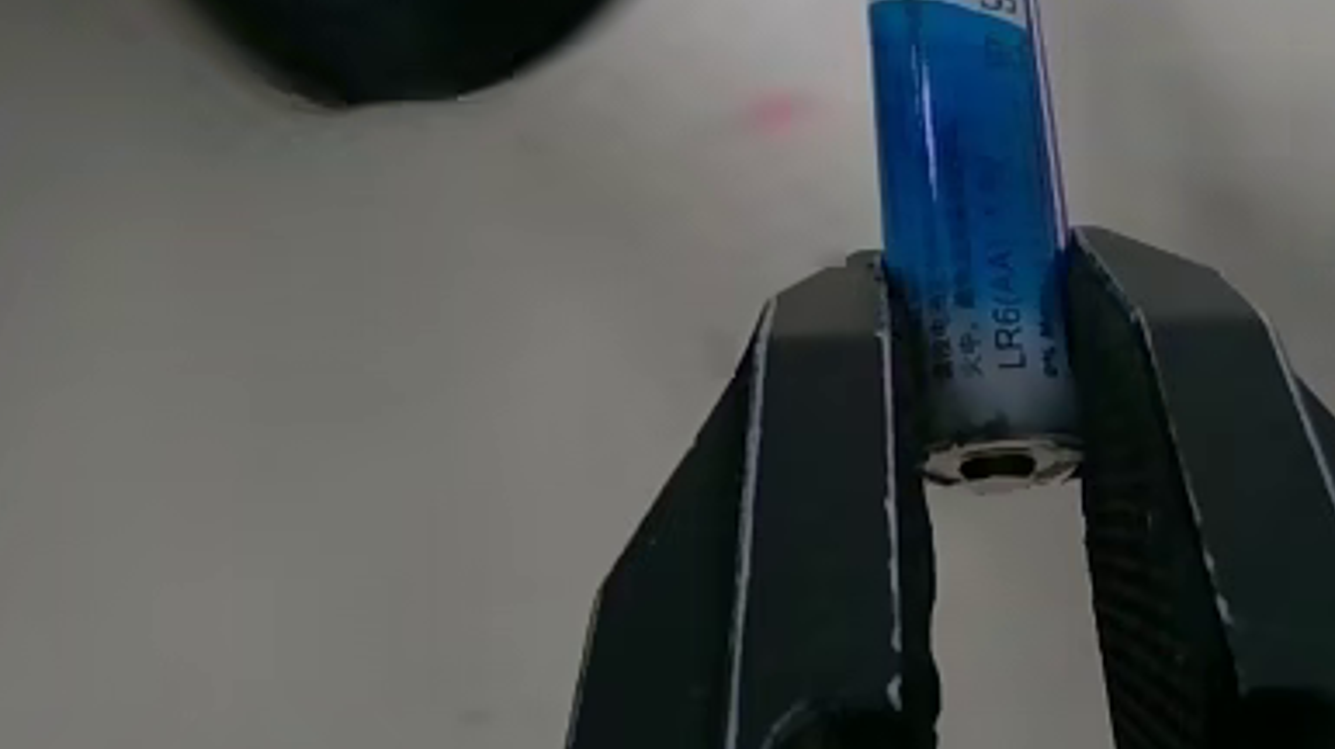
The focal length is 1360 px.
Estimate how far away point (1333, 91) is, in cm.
15.0
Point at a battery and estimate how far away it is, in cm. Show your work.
Pixel: (976, 116)
Opposite edges: (877, 172), (1057, 160)
Span in the image = sqrt((1057 - 877)^2 + (172 - 160)^2) = 180 px
Physical span ≈ 1.3 cm
Depth = focal length * physical span / span in the image = 1360 * 1.3 / 180 = 9.8 cm
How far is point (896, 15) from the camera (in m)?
0.103
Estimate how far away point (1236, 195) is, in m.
0.144
